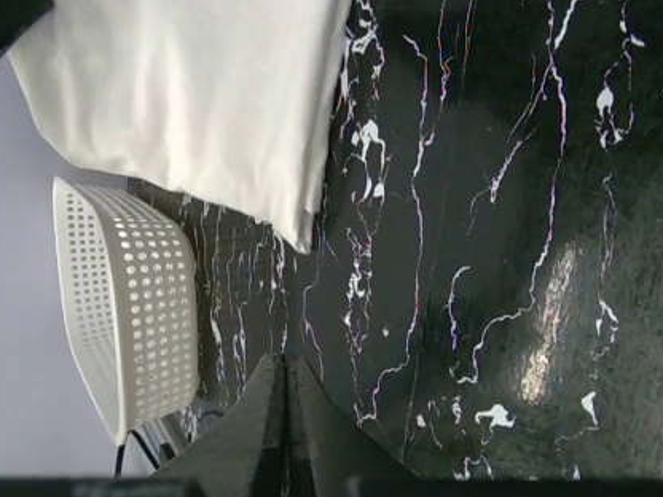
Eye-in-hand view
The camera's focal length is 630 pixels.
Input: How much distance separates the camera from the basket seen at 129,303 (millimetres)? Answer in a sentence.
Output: The basket seen at 129,303 appears at a camera distance of 531 mm.
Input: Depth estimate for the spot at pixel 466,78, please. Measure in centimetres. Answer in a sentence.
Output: The range from the camera to the spot at pixel 466,78 is 26.3 cm.
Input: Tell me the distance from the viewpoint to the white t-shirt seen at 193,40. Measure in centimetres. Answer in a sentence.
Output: Along the camera's viewing axis, the white t-shirt seen at 193,40 is 39.7 cm out.
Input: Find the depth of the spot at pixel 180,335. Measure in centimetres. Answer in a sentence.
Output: From the lens, the spot at pixel 180,335 is about 57.3 cm away.
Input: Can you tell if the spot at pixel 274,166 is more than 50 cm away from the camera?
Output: No
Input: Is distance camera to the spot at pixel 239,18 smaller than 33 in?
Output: Yes
